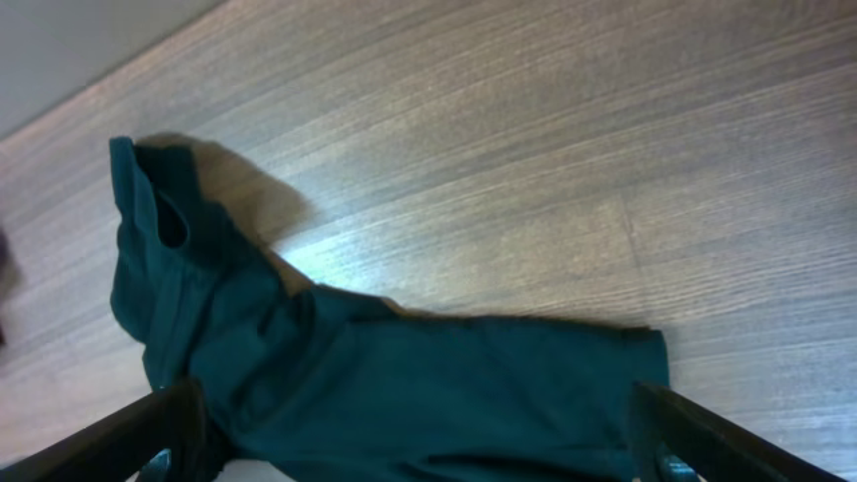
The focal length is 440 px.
Prompt: How deep is the garment near <362, 392> relative to the fingertips, in the gripper's pointing direction? No need to be exact.
Response: 9 in

Prompt: Say whether the arm needs to shift left or right to align with the garment near <362, 392>.
Response: left

